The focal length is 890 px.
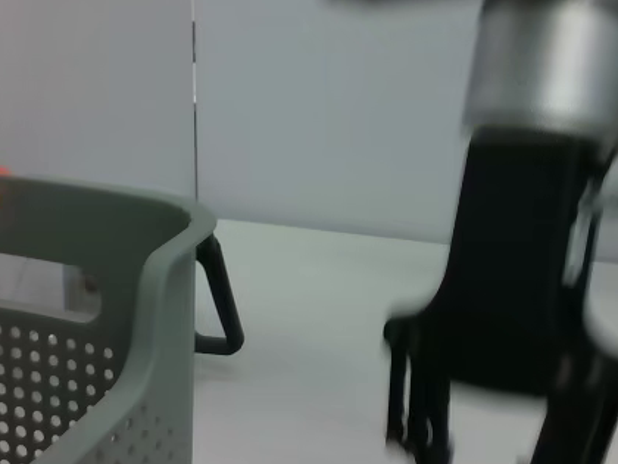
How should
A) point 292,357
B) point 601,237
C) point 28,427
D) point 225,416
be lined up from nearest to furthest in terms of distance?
point 28,427 → point 225,416 → point 292,357 → point 601,237

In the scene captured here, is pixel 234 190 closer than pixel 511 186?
No

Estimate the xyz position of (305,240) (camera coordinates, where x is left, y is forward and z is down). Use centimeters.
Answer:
(0.4, 91.7, 0.9)

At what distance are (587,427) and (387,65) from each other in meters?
0.61

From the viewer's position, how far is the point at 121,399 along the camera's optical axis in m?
0.28

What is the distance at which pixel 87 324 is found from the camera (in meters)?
0.40

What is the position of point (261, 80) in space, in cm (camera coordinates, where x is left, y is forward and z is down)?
(5.0, 93.3, -15.9)

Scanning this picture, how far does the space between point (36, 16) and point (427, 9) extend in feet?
1.27

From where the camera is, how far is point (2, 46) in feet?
2.02

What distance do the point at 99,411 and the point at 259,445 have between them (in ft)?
0.94

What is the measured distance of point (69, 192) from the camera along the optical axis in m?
0.38

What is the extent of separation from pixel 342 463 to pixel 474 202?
9.84 inches

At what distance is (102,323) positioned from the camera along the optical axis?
396 mm

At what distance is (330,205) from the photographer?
3.132 feet

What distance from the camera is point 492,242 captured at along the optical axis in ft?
1.08

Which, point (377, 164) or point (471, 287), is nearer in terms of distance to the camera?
point (471, 287)

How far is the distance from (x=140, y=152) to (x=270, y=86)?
0.541ft

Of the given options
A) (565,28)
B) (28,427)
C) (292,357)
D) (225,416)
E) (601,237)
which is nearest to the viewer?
(565,28)

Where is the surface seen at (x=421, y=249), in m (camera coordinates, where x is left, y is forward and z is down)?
(-0.113, 0.901, 0.018)

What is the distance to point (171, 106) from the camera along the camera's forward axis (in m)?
0.91

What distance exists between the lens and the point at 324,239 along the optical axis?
923 mm

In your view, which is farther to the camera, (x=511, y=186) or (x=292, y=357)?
(x=292, y=357)

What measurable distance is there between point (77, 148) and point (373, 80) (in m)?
0.32
